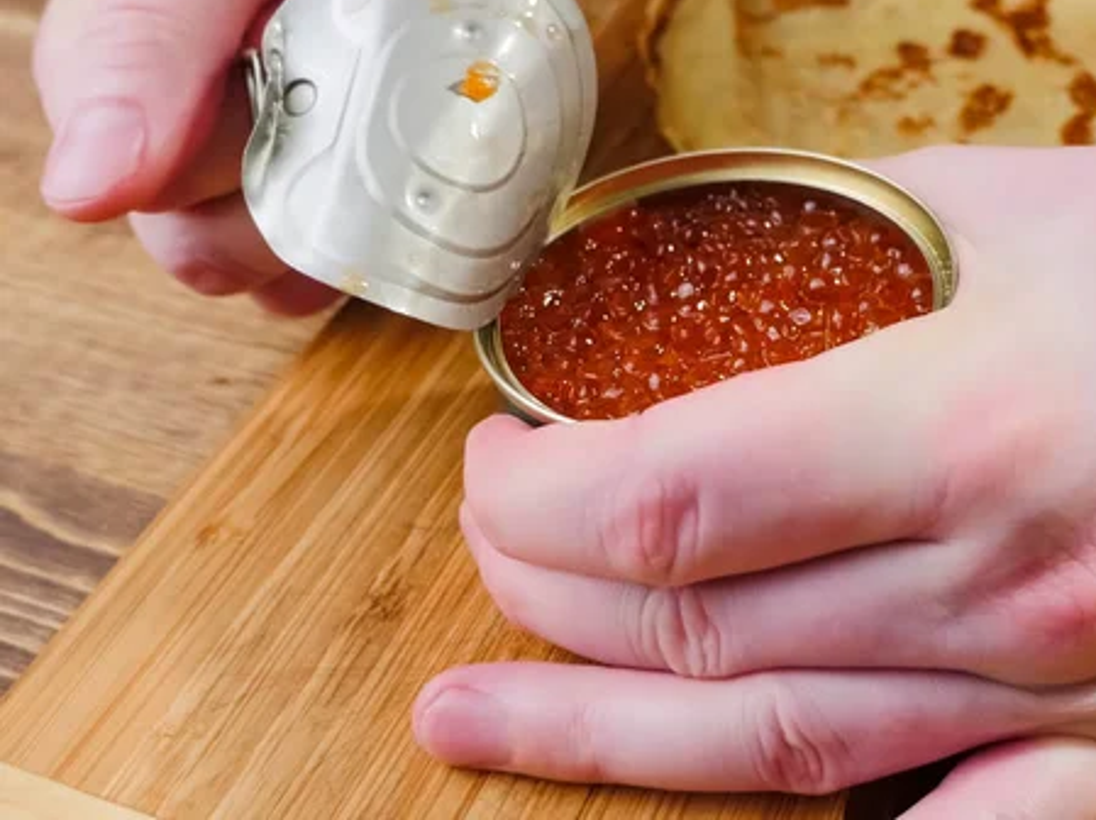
From where the picture was taken, the tin can lid at (421,120) is about 36.5 cm away.
Looking through the camera, the can of red caviar at (499,213) is about 37.2 cm away.
From the viewpoint of this photo, the metal ring of can is 40.9 cm away.
The distance separating the tin can lid at (421,120) and the metal ring of can at (713,174) is roughly 6.5 cm.
The surface at (674,174) sits 41.0 cm from the camera.
